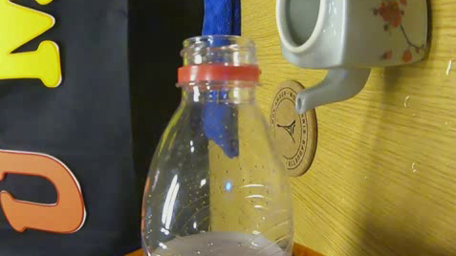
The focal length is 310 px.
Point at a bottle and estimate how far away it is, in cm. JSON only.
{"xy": [215, 210], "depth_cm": 9.4}
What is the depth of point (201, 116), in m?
0.100
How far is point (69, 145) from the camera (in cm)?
63.1
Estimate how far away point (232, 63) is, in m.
0.100
